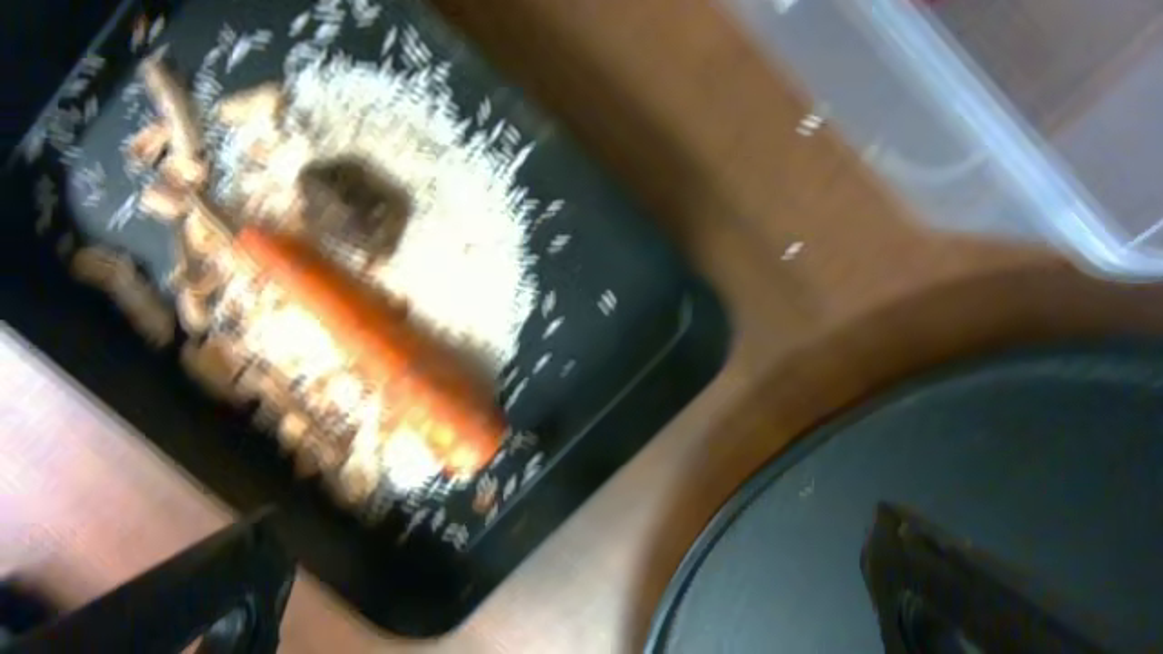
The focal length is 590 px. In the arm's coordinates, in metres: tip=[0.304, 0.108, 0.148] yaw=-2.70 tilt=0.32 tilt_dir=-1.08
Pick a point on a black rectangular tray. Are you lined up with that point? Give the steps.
Black rectangular tray: pixel (640, 353)
Spot straight below the gripper: (588, 358)
Error right in the image ≈ 0.022 m
Error up in the image ≈ 0.002 m
Image right, in the arm's axes = (cos(yaw), sin(yaw)) = (cos(-2.70), sin(-2.70)) = (-0.904, -0.427)
Image up, in the arm's axes = (-sin(yaw), cos(yaw)) = (0.427, -0.904)
Move = error right · image right + error up · image up = 0.022 · (-0.904, -0.427) + 0.002 · (0.427, -0.904) = (-0.019, -0.011) m
Target = tip + move = (0.304, 0.108) + (-0.019, -0.011) = (0.285, 0.097) m
Distance to move = √((-0.019)² + (-0.011)²) = 0.022 m
Lined up (within 0.02 m)? 0.022 ≥ 0.02, so no
